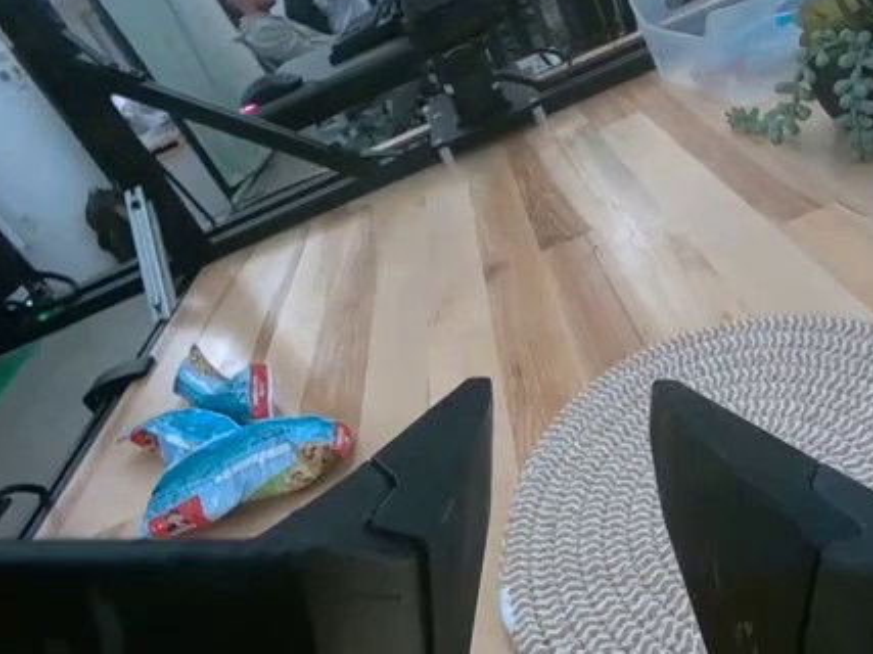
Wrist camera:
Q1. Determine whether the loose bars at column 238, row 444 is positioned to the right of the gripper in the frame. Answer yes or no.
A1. no

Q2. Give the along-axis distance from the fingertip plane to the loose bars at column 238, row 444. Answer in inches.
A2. 8.0 inches

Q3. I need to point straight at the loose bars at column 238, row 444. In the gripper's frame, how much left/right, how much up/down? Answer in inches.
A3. left 6.1 inches / down 5.6 inches

